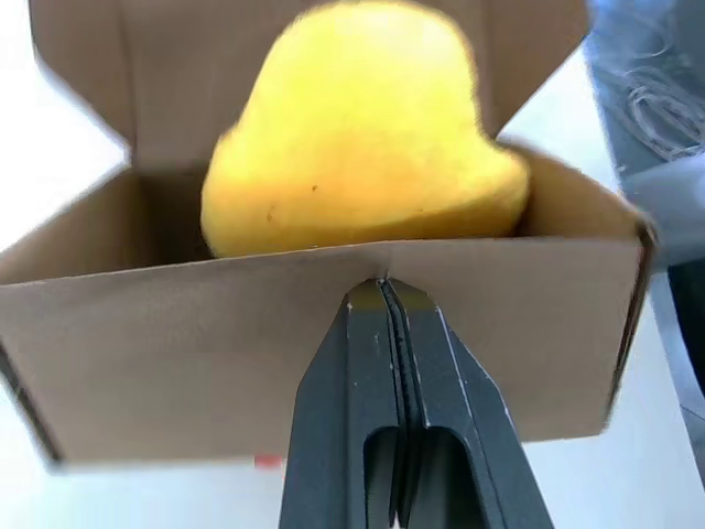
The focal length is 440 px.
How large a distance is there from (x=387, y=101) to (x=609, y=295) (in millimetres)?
68

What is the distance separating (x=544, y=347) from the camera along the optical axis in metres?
0.104

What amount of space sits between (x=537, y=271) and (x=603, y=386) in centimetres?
4.0

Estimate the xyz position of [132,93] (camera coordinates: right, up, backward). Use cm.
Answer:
(-8.5, 6.7, -16.6)

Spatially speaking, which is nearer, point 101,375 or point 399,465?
point 399,465

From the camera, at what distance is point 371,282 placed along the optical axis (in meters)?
0.095

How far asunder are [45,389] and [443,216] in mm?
109

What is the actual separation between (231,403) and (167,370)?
18 mm

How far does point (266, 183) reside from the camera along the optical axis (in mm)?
102

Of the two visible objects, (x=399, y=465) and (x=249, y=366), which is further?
(x=249, y=366)

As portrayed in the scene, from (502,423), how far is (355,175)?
6.0 centimetres

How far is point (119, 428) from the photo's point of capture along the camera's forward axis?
0.377 feet

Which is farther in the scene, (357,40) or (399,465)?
(357,40)

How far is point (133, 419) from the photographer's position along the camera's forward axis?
0.113 m

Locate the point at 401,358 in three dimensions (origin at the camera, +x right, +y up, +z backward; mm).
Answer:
(8, -14, -68)

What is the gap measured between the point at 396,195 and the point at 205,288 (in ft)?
0.154

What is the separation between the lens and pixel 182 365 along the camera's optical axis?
0.103m

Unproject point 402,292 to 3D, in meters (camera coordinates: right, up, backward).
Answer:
(0.010, -0.005, -0.088)

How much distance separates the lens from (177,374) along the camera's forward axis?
10.4 cm

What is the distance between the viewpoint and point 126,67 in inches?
6.41

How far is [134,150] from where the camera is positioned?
16.8cm
